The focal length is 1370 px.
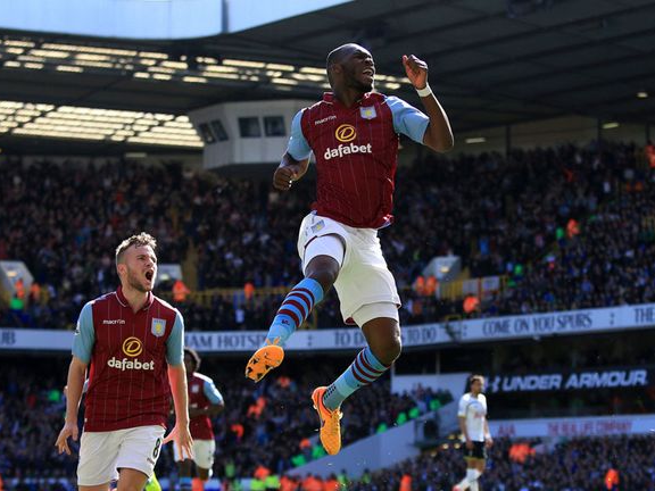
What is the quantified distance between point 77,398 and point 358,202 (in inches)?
94.8

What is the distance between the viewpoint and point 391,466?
134 ft

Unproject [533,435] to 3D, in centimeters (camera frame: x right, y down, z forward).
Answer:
(616, 569, 4095)

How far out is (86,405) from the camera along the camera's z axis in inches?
389

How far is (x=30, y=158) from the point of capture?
57245 mm

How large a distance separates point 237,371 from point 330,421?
136 ft

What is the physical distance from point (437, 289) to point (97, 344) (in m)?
37.6

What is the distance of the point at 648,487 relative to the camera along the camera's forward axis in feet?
92.8

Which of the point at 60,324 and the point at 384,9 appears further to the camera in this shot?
the point at 60,324

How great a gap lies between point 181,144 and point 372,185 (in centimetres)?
4718

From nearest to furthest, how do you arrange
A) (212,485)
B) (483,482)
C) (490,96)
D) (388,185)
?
(388,185) → (212,485) → (483,482) → (490,96)

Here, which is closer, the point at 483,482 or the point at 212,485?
the point at 212,485

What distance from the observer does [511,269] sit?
149 ft

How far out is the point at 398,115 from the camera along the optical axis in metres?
9.58

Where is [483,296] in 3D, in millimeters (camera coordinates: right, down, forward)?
(5188, 1679, 45535)

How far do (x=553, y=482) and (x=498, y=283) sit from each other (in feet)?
46.0

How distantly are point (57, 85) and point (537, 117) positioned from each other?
17.8 metres

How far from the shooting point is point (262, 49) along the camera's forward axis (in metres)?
41.0

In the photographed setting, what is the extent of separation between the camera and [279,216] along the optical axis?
176 feet

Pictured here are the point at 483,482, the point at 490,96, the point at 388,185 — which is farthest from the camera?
the point at 490,96

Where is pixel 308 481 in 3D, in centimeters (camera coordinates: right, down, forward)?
(-48, 607, 3539)

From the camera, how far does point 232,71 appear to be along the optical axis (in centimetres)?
4397

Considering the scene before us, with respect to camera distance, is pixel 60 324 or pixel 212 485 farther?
pixel 60 324
